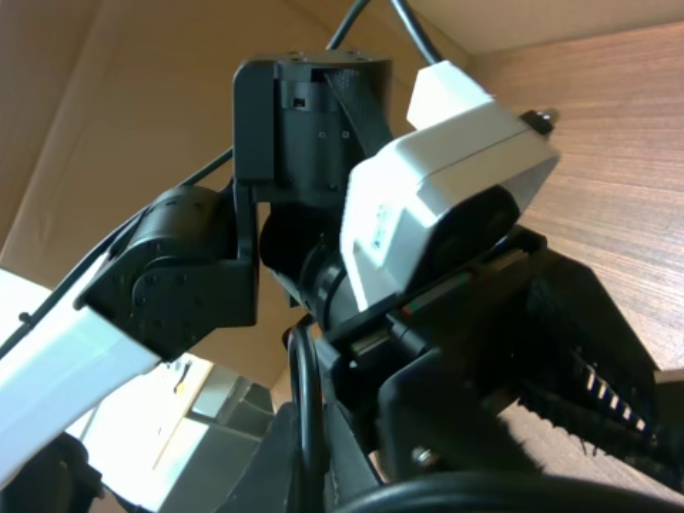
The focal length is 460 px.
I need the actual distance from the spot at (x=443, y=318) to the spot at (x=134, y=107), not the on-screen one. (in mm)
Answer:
789 mm
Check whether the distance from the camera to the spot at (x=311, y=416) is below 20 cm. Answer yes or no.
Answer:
yes
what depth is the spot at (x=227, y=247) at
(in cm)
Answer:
21.7 cm
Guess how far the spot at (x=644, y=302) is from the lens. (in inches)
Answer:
15.5 in
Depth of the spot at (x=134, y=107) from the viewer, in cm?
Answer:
77.7 cm
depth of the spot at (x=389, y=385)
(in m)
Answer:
0.132 m
